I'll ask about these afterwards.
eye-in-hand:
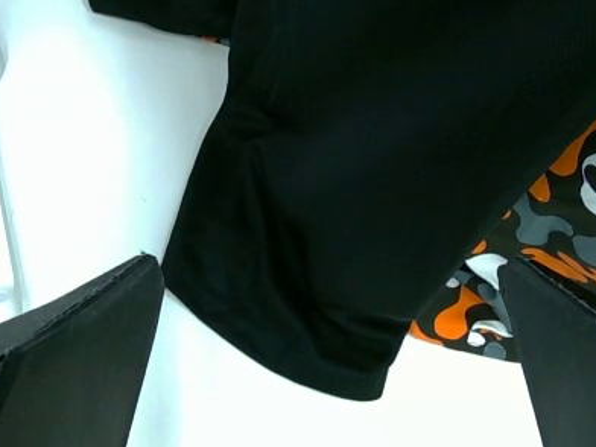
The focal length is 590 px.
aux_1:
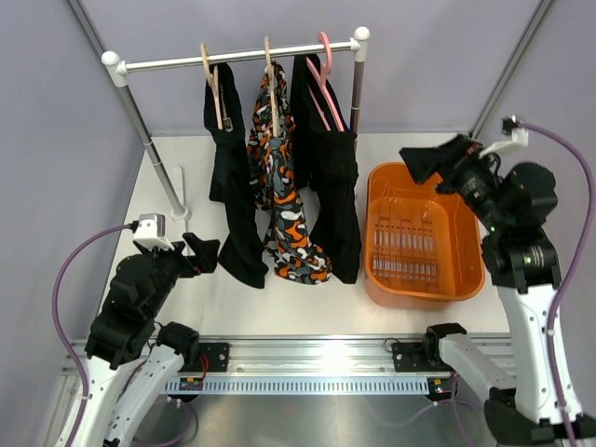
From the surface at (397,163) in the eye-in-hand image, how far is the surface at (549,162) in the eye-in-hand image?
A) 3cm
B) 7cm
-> B) 7cm
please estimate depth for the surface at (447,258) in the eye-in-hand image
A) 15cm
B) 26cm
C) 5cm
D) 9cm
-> B) 26cm
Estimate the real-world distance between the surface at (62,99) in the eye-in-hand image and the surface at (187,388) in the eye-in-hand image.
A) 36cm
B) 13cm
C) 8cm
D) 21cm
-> D) 21cm
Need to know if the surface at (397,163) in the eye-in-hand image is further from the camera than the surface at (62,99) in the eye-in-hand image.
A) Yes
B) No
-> B) No
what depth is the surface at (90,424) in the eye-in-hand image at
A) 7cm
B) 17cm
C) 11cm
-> C) 11cm
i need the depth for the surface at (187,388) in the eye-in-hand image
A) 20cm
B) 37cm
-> B) 37cm
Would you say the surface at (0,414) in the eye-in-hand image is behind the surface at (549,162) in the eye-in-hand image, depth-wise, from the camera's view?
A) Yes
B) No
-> B) No
